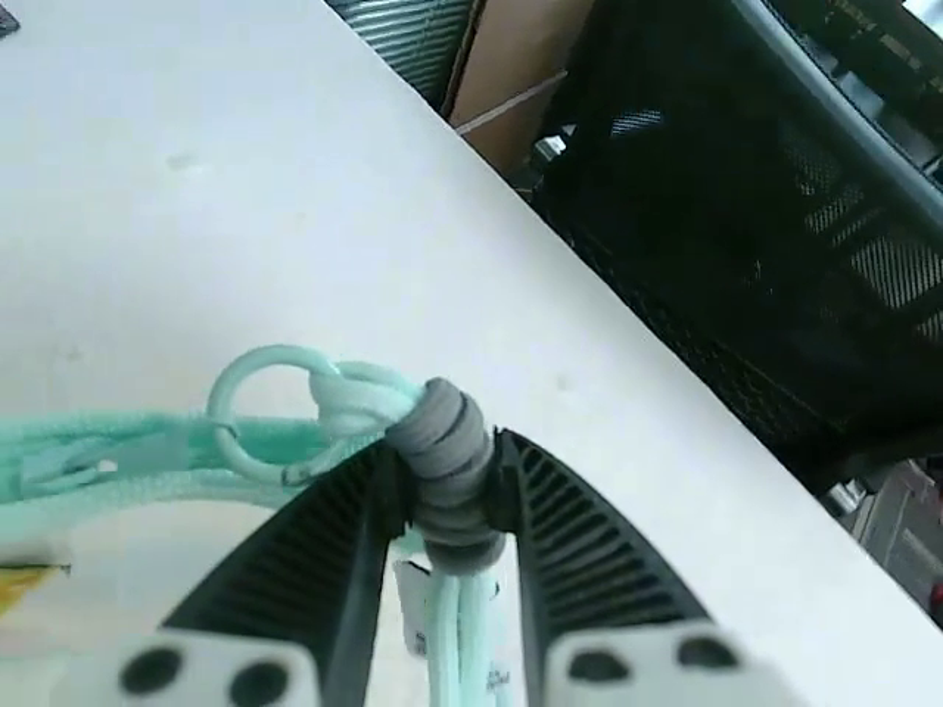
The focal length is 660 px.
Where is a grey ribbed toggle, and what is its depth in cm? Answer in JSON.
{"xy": [444, 441], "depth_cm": 12.5}
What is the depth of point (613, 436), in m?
0.442
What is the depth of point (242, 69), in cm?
48.6
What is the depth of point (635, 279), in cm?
66.6
